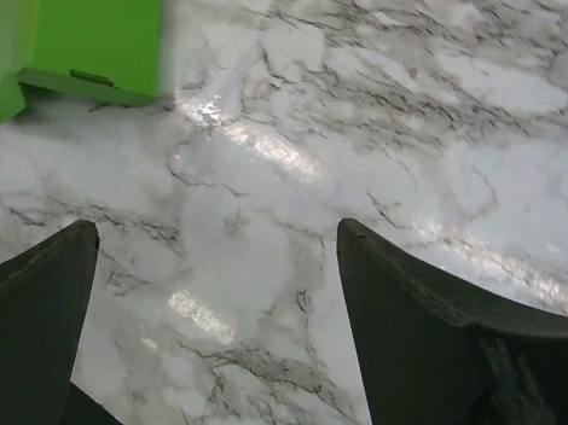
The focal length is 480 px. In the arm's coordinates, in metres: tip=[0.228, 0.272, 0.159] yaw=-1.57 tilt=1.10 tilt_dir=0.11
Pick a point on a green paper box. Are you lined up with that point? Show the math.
Green paper box: at (74, 1)
Spot straight below the gripper: (274, 249)
Error right in the image ≈ -0.103 m
Error up in the image ≈ 0.140 m
Image right, in the arm's axes = (cos(yaw), sin(yaw)) = (cos(-1.57), sin(-1.57)) = (0.001, -1.000)
Image up, in the arm's axes = (-sin(yaw), cos(yaw)) = (1.000, 0.001)
Move = error right · image right + error up · image up = -0.103 · (0.001, -1.000) + 0.140 · (1.000, 0.001) = (0.140, 0.103) m
New position = tip + move = (0.228, 0.272) + (0.140, 0.103) = (0.368, 0.375) m
Length of the move = √(0.140² + 0.103²) = 0.174 m
Lined up (within 0.02 m)? 0.174 ≥ 0.02, so no
